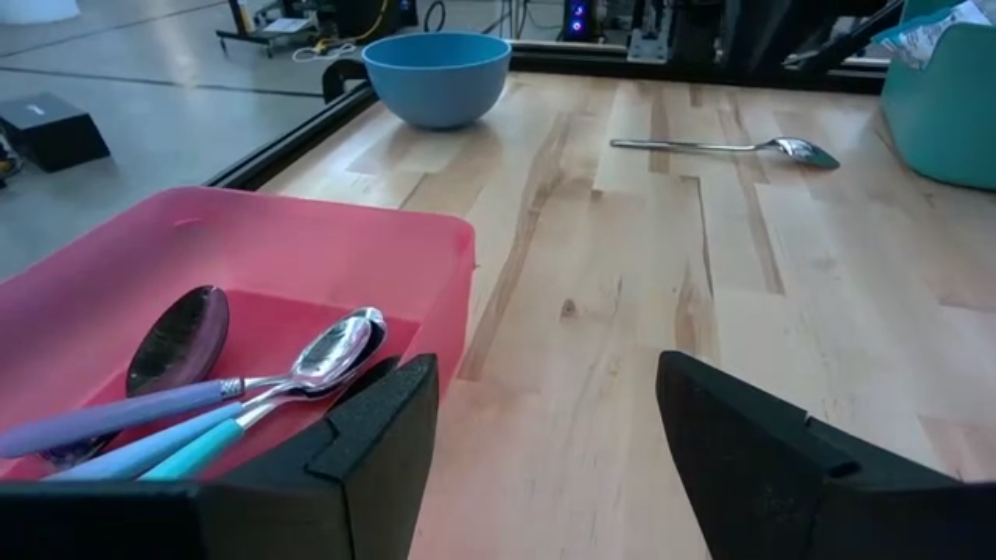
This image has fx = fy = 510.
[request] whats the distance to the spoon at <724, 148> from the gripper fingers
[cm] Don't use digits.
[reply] forty-five centimetres
